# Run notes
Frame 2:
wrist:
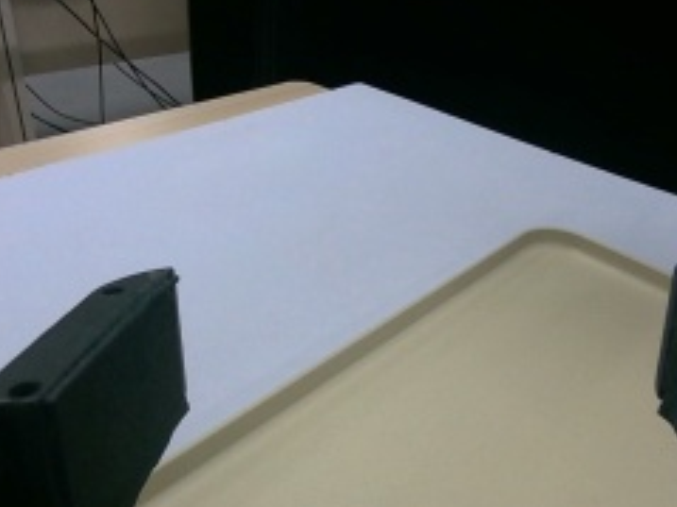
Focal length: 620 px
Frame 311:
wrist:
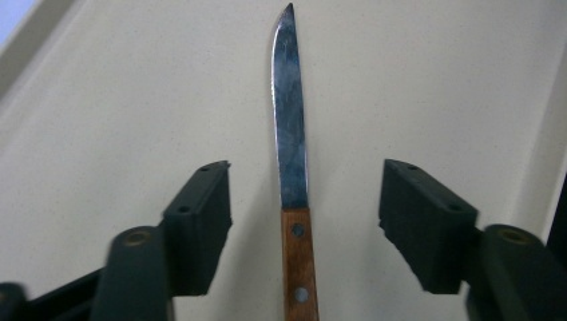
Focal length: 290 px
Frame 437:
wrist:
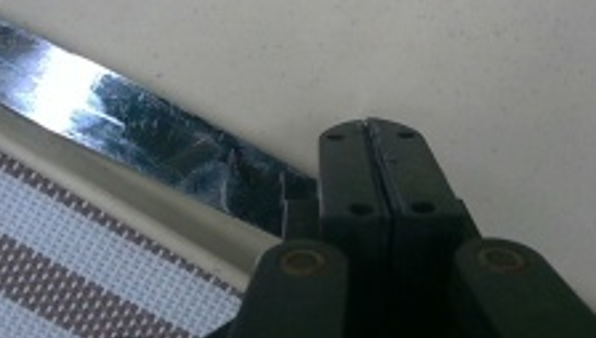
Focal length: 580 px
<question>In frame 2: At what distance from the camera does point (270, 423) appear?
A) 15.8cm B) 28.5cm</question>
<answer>B)</answer>
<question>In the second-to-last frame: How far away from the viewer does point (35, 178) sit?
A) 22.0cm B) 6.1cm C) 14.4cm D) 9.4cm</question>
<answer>C)</answer>
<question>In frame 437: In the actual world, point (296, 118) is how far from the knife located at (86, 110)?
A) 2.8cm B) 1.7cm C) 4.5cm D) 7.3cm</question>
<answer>C)</answer>
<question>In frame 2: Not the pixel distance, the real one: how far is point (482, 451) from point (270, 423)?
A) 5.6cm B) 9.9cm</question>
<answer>B)</answer>
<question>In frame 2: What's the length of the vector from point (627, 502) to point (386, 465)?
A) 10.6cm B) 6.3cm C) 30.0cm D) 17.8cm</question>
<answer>A)</answer>
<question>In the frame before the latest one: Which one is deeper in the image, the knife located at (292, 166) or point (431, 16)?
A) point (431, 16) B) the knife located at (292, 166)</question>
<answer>A)</answer>
